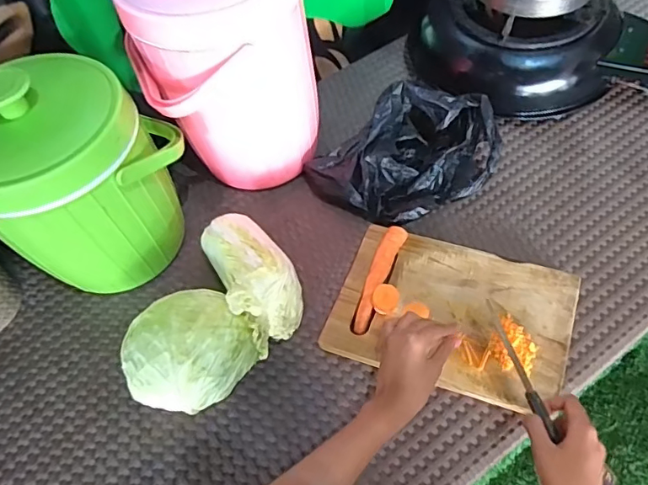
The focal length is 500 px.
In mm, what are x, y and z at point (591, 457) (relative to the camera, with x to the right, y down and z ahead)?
(247, 198, 428)

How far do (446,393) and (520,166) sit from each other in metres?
0.402

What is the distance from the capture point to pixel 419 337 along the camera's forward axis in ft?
1.755

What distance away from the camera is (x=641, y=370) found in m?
1.361

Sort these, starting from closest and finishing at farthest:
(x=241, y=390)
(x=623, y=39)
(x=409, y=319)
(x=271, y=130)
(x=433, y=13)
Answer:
(x=409, y=319) < (x=241, y=390) < (x=271, y=130) < (x=623, y=39) < (x=433, y=13)

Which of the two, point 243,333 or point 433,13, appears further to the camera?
point 433,13

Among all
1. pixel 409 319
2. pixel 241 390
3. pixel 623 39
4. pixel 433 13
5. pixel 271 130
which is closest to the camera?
pixel 409 319

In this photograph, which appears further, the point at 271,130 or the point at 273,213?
the point at 273,213

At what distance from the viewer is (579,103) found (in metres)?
0.844

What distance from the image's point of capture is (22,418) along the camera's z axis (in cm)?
66.6

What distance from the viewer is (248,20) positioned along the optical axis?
603 mm

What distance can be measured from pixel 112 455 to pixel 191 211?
0.368m

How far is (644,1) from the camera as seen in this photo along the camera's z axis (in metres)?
0.983

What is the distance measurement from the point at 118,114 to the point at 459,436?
1.755 feet

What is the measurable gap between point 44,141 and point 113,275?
202 millimetres

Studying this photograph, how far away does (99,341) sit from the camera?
2.379 feet

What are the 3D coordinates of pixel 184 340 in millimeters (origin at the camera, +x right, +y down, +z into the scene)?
(-155, 112, 584)

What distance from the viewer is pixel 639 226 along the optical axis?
2.280 feet

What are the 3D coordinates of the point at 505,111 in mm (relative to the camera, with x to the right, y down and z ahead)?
(324, -232, 885)

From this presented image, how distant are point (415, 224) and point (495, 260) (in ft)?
0.435

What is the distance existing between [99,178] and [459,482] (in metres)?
0.523

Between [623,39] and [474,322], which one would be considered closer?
[474,322]

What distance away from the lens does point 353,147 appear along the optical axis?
0.778 meters
